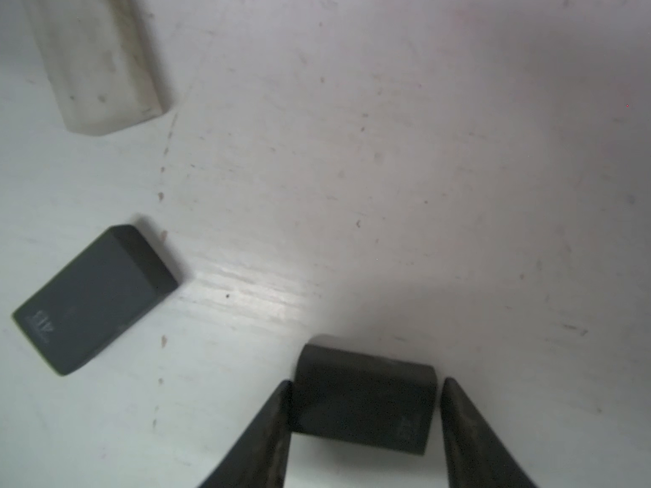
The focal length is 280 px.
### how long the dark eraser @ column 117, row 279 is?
around 4.5 cm

